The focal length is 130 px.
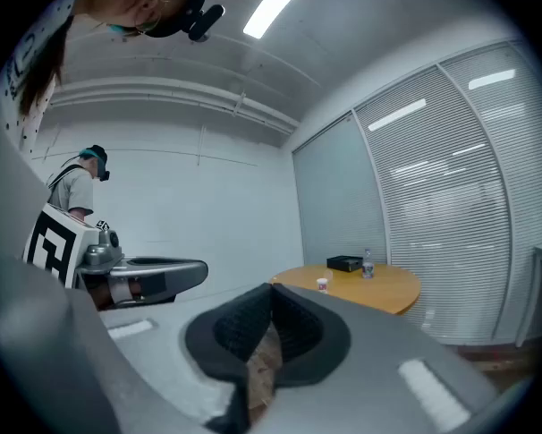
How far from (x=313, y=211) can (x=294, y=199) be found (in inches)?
15.07

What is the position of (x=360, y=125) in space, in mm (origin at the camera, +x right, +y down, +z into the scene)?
(965, -983, 1114)

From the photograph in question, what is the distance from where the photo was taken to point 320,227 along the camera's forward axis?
5.349ft

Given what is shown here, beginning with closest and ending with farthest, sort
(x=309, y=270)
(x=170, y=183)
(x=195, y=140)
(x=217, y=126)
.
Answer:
(x=309, y=270) < (x=170, y=183) < (x=195, y=140) < (x=217, y=126)

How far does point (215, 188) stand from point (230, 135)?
95.4 centimetres

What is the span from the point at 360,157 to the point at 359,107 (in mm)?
630

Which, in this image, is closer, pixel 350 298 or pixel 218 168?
pixel 350 298

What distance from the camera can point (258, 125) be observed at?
2206mm

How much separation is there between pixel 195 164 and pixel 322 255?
6.512 feet

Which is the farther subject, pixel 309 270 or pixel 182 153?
pixel 182 153

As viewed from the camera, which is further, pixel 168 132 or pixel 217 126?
pixel 217 126

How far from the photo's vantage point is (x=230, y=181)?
1.730m

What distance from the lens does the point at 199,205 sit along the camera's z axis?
1.478 meters

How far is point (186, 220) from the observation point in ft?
4.515

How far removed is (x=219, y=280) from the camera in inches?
56.01

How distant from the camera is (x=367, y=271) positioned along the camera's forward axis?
71.7 centimetres

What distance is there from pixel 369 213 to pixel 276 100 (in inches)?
96.94

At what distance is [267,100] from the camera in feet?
6.577

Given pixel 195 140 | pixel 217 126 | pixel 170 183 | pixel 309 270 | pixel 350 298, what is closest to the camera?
pixel 350 298

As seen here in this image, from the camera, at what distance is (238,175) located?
1.803 m

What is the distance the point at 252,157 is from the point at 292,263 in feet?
5.639

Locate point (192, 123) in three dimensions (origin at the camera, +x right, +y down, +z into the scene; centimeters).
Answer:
(-116.7, -139.0, 159.0)

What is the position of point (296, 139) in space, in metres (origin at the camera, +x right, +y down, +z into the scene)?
(0.412, -1.267, 1.983)
